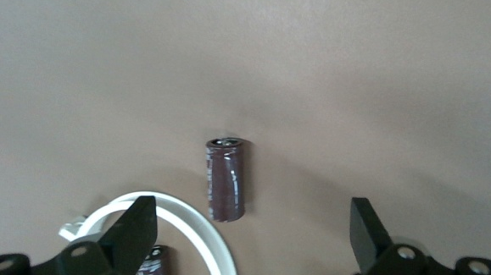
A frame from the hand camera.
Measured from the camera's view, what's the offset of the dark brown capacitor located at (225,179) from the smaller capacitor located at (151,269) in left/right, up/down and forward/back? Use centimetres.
right: 7.0 centimetres / up: 8.7 centimetres / back: 3.0 centimetres
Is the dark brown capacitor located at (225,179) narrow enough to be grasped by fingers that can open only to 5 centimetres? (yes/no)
yes
